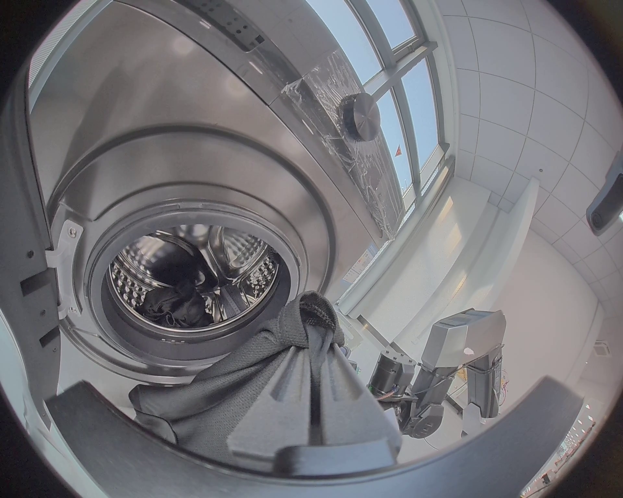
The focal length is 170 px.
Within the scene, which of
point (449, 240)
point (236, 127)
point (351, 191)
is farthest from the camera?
point (449, 240)

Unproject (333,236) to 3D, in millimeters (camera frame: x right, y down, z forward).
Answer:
(36, -20, 273)

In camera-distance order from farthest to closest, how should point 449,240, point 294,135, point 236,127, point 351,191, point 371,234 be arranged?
point 449,240
point 371,234
point 351,191
point 294,135
point 236,127

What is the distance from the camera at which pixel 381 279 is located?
225.4 centimetres

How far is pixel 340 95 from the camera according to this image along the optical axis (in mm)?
142

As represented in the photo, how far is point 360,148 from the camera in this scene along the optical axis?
0.193 metres

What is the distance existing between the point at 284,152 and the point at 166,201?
122 millimetres

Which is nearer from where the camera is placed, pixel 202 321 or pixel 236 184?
pixel 236 184

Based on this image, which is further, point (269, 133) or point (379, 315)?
point (379, 315)

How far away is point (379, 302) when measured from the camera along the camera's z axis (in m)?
2.199

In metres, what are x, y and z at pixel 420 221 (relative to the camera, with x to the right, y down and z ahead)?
(1.513, -0.384, 2.072)

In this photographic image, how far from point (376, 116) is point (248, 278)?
577 mm

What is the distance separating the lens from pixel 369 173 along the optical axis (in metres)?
0.226

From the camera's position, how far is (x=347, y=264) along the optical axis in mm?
343

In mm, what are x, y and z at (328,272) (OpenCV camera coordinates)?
(33, 47, 328)

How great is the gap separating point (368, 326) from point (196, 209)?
2525 millimetres

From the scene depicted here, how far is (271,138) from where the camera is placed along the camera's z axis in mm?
138

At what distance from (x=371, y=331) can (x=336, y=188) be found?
2458mm

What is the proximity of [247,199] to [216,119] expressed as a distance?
0.085 meters

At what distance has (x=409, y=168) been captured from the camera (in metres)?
1.711

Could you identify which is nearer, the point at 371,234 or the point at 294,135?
the point at 294,135

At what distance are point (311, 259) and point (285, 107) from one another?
0.220 metres

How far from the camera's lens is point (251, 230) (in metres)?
0.183
